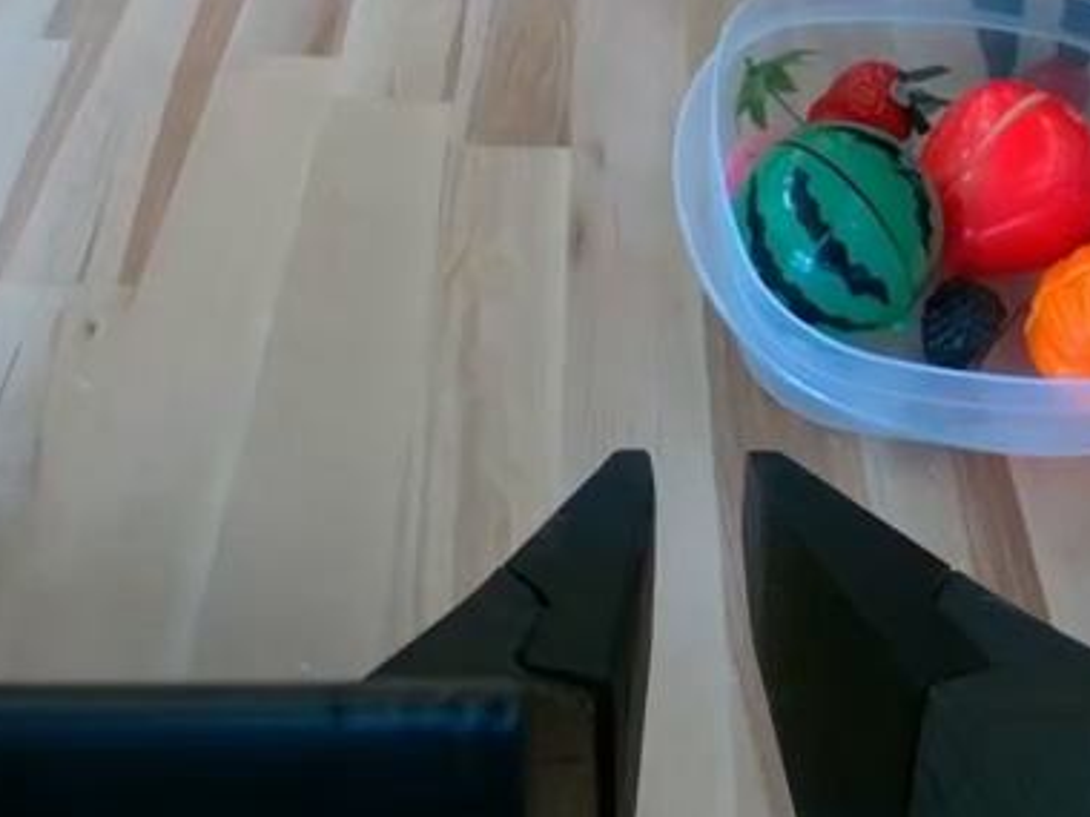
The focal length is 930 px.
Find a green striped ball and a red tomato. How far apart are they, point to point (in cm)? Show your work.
Green striped ball: at (836, 225), depth ≈ 23.7 cm
Red tomato: at (1022, 176), depth ≈ 25.3 cm
Difference in the image plane ≈ 5.7 cm
Depth difference = 25.3 − 23.7 = 1.6 cm
Straight-line distance = √(difference in the image plane² + depth difference²) = √(5.7² + 1.6²) = 5.9 cm
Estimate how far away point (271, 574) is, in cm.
24.1
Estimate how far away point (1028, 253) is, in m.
0.26
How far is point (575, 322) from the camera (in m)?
0.29
